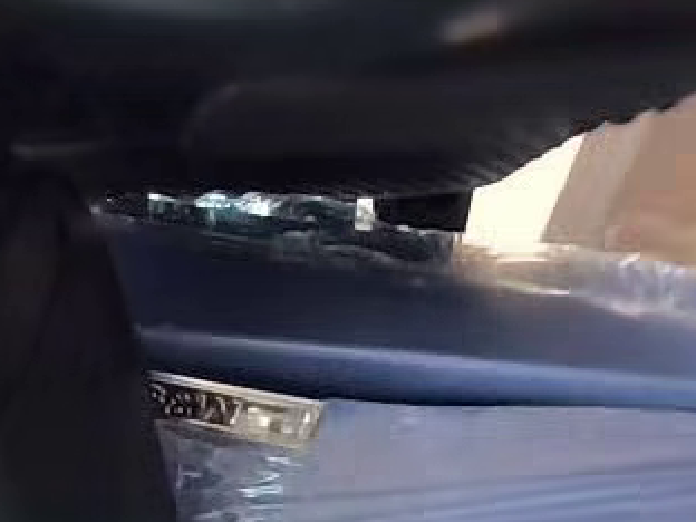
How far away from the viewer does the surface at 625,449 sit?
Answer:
about 8.7 centimeters
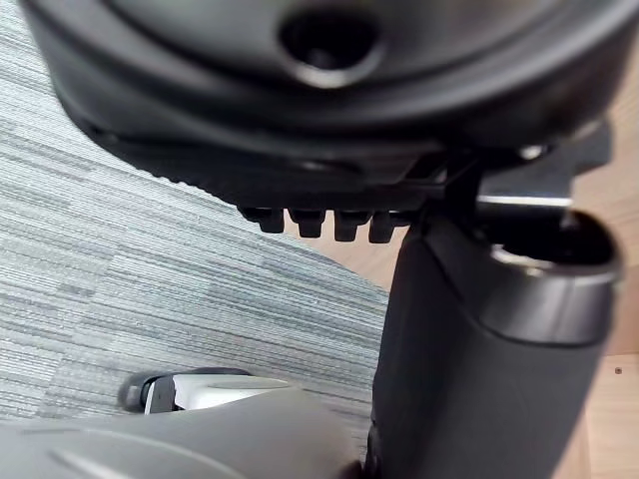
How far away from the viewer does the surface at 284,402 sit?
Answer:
about 13.6 centimeters
